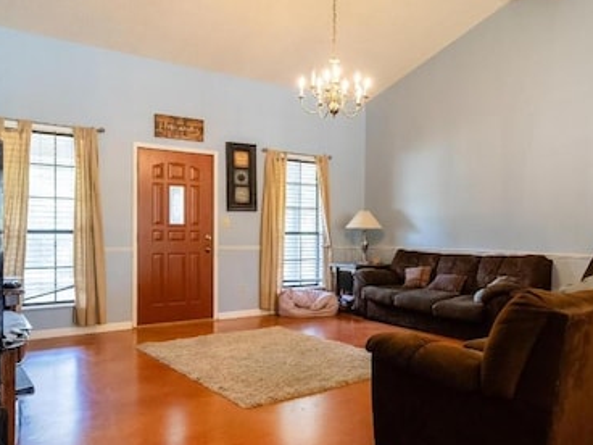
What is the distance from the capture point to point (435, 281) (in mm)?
5947

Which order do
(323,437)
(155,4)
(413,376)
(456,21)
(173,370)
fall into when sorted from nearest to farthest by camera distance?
(413,376), (323,437), (173,370), (155,4), (456,21)

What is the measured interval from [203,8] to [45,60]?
5.62 ft

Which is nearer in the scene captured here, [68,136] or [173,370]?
[173,370]

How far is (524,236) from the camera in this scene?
5562 millimetres

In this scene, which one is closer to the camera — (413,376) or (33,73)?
(413,376)

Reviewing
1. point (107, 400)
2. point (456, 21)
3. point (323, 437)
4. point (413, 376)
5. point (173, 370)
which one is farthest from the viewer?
point (456, 21)

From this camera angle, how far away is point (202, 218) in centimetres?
638

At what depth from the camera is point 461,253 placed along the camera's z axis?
6204 millimetres

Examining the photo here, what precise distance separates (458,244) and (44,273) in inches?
188

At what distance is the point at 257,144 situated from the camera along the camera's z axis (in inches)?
266

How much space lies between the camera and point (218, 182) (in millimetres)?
6463

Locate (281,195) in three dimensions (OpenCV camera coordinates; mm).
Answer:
(-193, -350, 6828)

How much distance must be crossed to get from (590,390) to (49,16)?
5.44 m

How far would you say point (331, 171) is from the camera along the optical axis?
746cm

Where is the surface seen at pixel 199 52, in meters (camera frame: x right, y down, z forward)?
(-1.11, -1.96, 5.99)

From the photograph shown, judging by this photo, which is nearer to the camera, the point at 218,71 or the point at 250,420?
the point at 250,420

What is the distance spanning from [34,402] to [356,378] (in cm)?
226

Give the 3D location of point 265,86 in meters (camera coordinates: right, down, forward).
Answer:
(-0.40, -1.80, 6.81)

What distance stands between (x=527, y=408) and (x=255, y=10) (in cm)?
478

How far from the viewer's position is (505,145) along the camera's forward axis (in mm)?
5768

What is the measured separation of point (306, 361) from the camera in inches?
168

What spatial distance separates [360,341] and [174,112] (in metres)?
3.46
